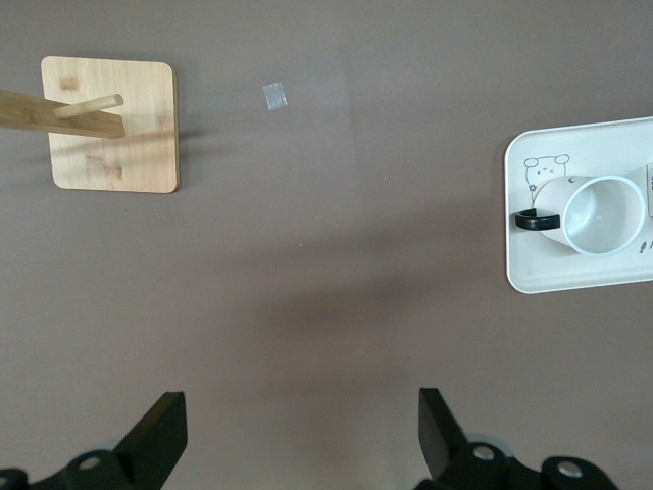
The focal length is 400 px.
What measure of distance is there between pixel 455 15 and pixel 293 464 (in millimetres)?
671

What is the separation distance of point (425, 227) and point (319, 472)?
41.5 cm

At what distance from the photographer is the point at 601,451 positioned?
61.1cm

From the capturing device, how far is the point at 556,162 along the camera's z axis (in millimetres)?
517

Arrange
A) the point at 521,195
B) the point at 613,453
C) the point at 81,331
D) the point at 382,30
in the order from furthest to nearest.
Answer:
1. the point at 613,453
2. the point at 81,331
3. the point at 521,195
4. the point at 382,30

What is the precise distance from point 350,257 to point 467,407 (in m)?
0.29

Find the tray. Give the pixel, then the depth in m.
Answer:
(521, 278), 0.548 m

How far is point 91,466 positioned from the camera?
0.10m

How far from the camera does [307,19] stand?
479 millimetres

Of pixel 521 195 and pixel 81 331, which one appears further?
pixel 81 331

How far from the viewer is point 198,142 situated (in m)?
0.51

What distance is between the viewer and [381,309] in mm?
560

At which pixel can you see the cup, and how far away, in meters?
(597, 214), 0.522 meters

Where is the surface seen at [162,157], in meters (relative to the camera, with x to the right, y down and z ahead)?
(-0.214, -0.118, 0.505)

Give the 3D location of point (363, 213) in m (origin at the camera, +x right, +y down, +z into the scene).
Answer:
(0.046, -0.048, 0.531)

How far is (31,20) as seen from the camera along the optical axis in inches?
18.83

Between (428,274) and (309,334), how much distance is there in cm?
18.8

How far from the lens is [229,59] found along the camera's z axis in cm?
48.9
